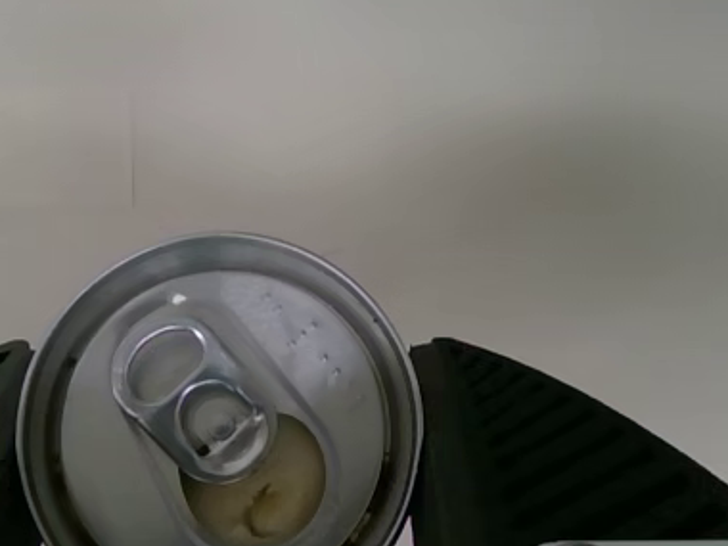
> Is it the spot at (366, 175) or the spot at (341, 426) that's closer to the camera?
Measured from the camera, the closer of the spot at (366, 175) and the spot at (341, 426) is the spot at (341, 426).
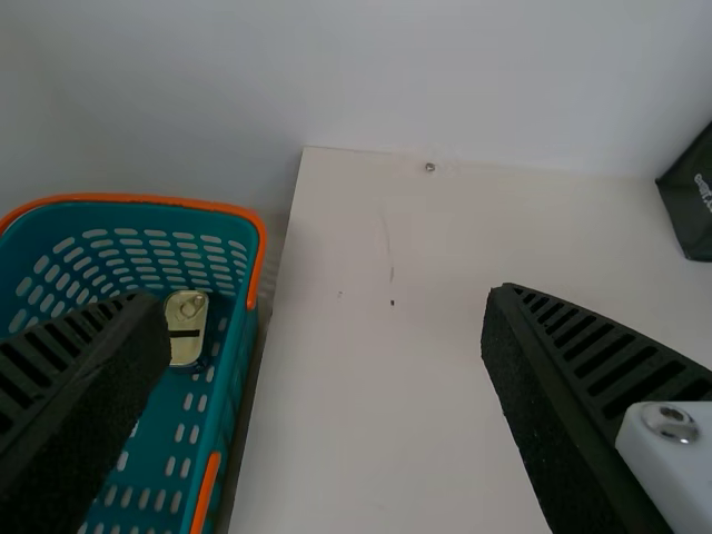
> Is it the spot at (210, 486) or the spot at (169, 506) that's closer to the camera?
Measured from the camera, the closer of the spot at (210, 486) and the spot at (169, 506) is the spot at (210, 486).
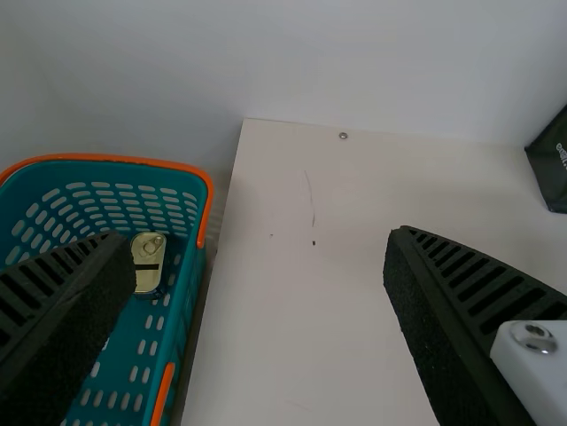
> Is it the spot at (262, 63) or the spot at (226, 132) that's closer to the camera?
Measured from the camera, the closer of the spot at (262, 63) and the spot at (226, 132) is the spot at (262, 63).
